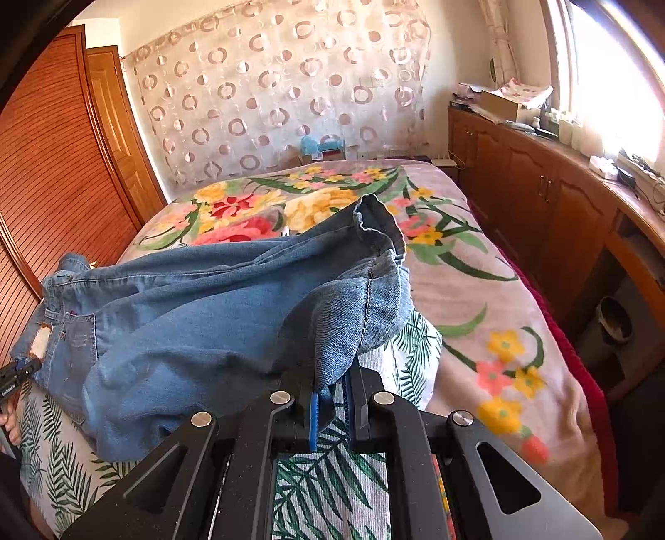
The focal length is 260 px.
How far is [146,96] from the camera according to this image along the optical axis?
49.53 inches

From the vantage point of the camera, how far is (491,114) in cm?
101.3

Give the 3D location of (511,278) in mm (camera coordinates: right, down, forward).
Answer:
(456, -16, 544)

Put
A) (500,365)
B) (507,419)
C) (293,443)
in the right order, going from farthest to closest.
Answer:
(500,365)
(507,419)
(293,443)

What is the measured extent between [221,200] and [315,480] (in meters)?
1.217

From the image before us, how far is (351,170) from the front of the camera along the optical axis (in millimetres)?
1131

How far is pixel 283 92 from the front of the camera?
56.03 inches

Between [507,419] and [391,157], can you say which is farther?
[391,157]

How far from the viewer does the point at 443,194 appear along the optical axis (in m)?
0.895

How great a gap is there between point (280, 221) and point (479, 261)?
25.91 inches

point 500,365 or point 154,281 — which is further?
point 500,365

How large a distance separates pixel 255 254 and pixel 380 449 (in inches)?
10.35

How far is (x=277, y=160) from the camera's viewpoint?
1796mm

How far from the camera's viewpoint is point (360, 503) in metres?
0.120

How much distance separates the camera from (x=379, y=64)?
124.0cm

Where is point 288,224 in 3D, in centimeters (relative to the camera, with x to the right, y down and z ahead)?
(-14.3, -20.8, 87.9)

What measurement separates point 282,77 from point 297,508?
1997 millimetres

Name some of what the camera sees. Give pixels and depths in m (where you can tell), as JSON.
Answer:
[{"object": "floral blanket", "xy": [478, 291], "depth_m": 0.535}, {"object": "slatted wooden wardrobe", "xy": [54, 158]}, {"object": "leg denim", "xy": [333, 332], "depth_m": 0.101}, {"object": "sheet", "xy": [328, 470], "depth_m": 0.141}, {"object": "jeans", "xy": [200, 308], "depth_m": 0.241}]
